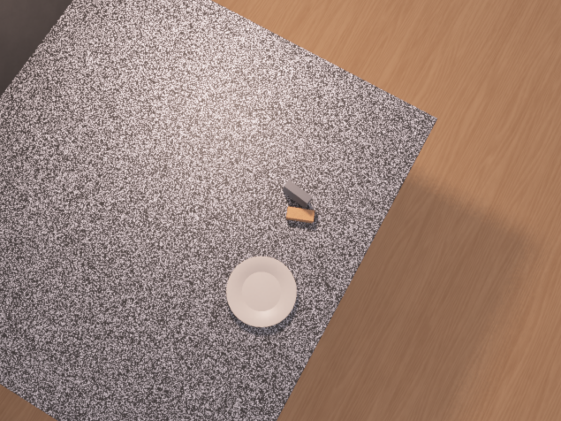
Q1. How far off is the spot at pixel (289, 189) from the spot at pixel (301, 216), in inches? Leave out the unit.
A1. 3.0

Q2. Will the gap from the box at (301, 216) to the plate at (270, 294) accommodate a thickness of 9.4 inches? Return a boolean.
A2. false

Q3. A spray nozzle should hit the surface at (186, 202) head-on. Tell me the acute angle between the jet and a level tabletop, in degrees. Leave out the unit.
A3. 90

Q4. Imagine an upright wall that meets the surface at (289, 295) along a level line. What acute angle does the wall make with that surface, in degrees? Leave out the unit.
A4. 72

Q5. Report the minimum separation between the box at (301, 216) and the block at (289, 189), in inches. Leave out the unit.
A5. 0.3

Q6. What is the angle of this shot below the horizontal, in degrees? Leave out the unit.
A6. 76

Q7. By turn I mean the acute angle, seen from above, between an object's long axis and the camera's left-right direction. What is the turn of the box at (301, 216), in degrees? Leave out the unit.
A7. 8

